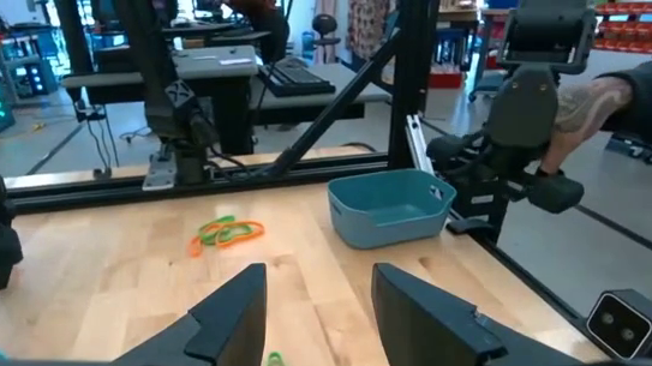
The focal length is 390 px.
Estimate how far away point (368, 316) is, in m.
0.383
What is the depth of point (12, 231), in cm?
40.0
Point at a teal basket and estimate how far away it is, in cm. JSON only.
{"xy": [390, 204], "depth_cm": 57.1}
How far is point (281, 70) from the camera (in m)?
1.153
